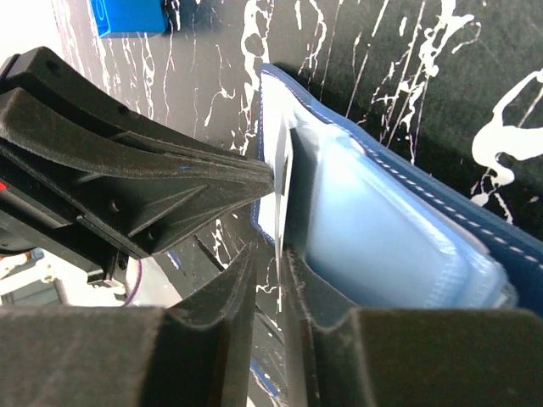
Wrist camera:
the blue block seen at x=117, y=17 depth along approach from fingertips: 153 mm
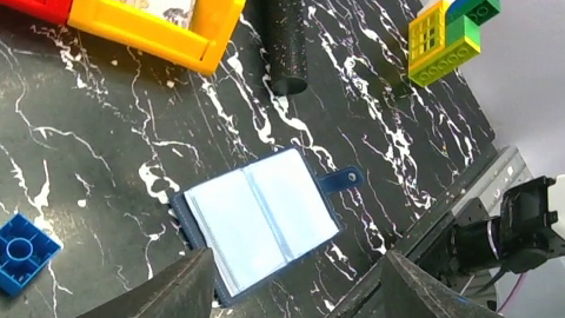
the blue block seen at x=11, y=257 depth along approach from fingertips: 62 mm
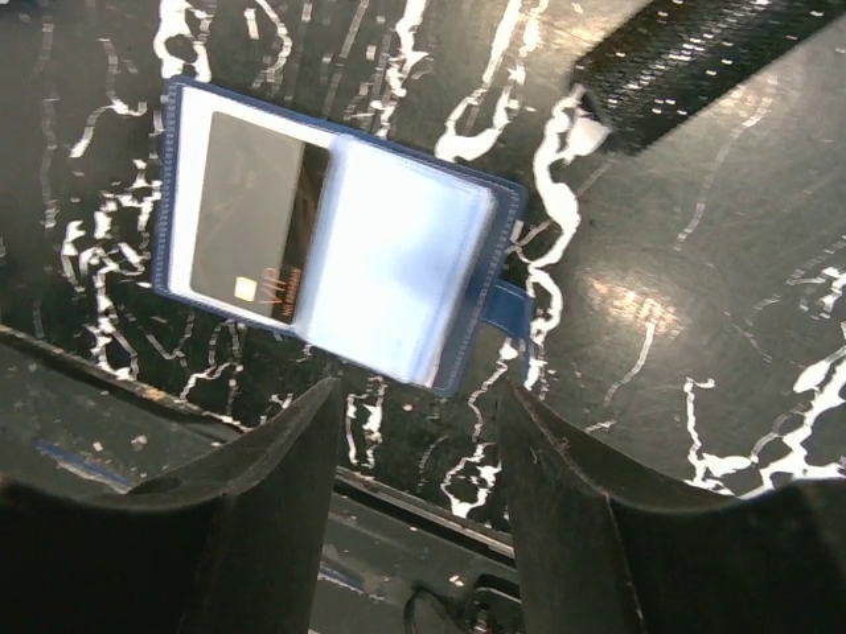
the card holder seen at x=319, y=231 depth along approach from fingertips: 94 mm
